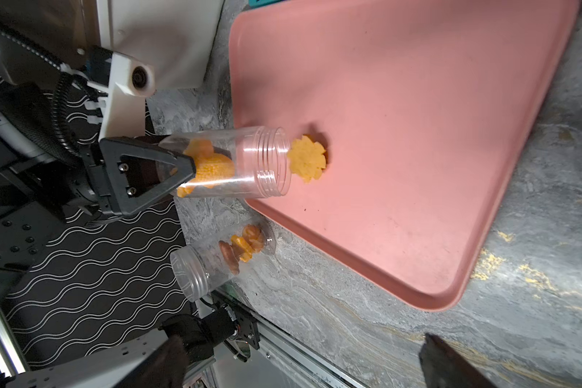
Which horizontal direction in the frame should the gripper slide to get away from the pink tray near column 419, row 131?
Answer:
left
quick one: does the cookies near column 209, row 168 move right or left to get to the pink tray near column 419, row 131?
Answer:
right
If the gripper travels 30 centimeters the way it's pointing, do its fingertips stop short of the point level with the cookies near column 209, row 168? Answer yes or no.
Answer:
no
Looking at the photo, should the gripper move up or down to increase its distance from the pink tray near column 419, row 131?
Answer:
down
